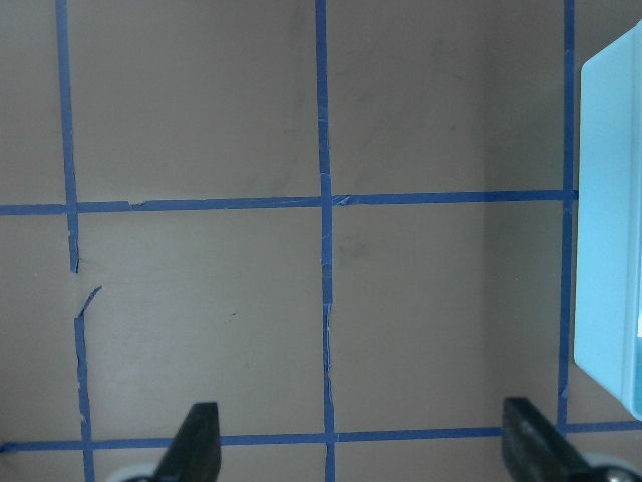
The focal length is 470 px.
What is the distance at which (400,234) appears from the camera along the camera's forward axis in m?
0.460

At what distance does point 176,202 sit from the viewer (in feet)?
1.487

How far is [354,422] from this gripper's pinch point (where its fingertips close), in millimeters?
342

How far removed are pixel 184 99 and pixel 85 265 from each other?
188 mm

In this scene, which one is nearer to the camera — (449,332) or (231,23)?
(231,23)

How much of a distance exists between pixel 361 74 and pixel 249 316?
0.850 feet

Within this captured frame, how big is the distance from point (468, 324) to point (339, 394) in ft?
0.486

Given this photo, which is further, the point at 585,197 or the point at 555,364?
the point at 555,364

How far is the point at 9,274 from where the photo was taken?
458 millimetres

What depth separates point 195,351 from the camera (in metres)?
0.468

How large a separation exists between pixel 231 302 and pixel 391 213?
0.182 metres

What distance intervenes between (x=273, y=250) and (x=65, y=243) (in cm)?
20.3

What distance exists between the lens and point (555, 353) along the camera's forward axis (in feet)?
1.554

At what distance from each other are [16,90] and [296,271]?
0.318m

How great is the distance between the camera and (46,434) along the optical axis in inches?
18.65

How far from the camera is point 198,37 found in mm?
439

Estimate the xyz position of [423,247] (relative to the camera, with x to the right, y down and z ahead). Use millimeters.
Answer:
(99, 6, 461)

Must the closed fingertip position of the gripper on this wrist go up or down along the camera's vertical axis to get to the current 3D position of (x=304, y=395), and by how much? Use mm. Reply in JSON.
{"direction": "down", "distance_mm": 99}

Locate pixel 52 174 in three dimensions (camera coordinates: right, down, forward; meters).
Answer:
(-0.261, -0.065, 0.449)

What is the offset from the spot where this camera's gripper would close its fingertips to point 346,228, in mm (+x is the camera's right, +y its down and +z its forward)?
(11, -70, 298)

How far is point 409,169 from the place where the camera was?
45.4 cm

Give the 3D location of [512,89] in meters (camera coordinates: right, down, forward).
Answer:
(0.181, -0.145, 0.448)

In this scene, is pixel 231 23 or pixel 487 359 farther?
pixel 487 359

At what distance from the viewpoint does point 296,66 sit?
44.3cm

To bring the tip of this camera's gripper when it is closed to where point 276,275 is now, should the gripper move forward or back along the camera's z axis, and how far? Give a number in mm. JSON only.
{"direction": "forward", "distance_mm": 301}
